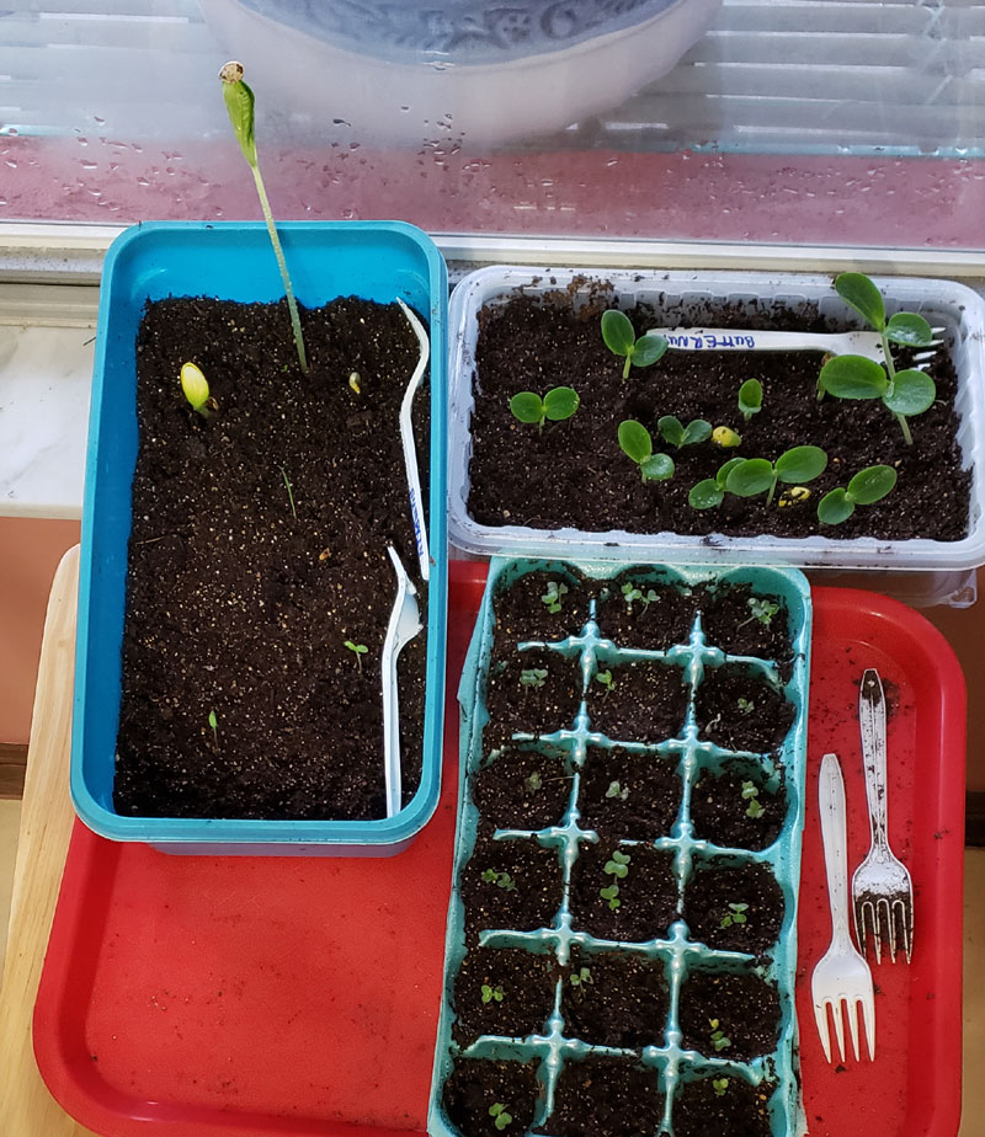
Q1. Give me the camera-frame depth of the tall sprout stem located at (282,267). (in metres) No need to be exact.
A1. 0.73

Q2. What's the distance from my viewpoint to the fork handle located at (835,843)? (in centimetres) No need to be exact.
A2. 75

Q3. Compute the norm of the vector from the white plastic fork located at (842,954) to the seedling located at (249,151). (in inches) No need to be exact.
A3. 19

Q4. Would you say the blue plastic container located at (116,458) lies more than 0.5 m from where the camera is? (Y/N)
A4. Y

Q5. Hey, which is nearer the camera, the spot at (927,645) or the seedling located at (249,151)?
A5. seedling located at (249,151)

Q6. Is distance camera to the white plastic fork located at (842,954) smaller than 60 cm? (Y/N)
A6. N

